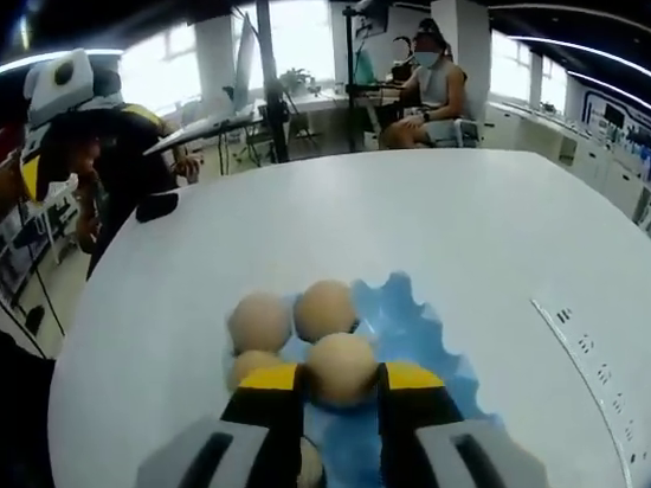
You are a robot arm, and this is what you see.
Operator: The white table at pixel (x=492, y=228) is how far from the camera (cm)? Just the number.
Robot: 28.0
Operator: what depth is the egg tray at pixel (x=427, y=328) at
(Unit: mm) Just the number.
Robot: 153
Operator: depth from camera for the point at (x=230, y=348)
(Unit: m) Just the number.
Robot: 0.183
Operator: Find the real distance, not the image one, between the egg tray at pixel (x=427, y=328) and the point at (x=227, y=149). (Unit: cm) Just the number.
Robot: 410.4
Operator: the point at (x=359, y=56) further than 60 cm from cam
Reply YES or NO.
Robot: YES.
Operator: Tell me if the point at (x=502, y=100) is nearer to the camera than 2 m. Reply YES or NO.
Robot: NO.
